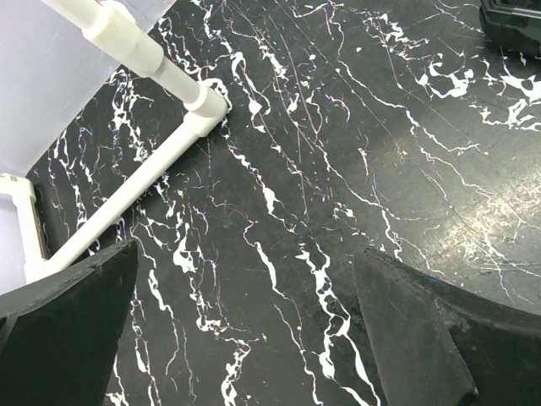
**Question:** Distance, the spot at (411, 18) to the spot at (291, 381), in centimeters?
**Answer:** 34.6 centimeters

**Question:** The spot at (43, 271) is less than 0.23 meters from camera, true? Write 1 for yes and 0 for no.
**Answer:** 0

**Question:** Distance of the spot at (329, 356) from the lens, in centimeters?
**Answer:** 31.0 centimeters

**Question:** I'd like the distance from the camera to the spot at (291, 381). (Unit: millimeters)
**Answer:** 321 millimeters

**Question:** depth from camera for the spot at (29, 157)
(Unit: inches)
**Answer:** 24.4 inches

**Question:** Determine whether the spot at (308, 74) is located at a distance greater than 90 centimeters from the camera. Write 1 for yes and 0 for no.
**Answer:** 0

